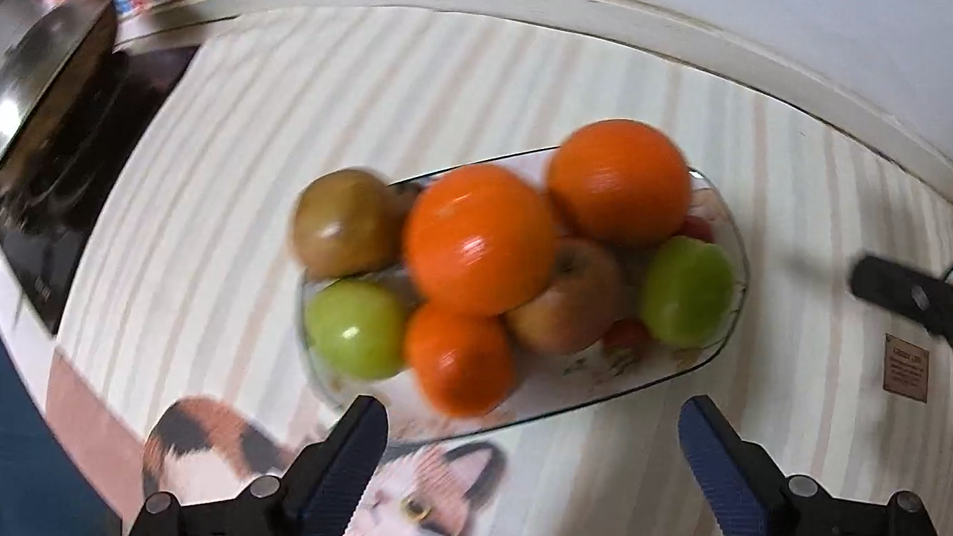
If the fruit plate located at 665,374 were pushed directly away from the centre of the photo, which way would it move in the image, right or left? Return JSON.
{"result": "right"}
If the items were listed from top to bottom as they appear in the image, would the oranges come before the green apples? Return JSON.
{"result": "yes"}
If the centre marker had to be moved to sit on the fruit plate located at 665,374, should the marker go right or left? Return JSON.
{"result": "right"}
